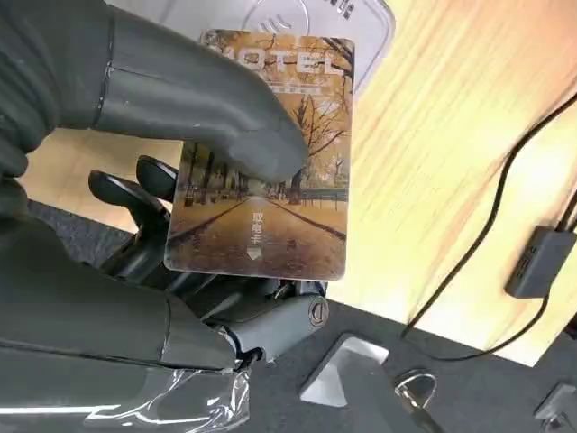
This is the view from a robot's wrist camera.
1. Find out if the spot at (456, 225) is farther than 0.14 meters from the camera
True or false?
True
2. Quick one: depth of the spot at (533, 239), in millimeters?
About 356 millimeters
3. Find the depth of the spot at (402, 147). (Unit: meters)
About 0.25 meters
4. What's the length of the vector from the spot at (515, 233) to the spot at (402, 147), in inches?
About 7 inches
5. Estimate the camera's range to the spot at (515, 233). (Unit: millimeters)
About 342 millimeters
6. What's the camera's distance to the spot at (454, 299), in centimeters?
About 35 centimeters
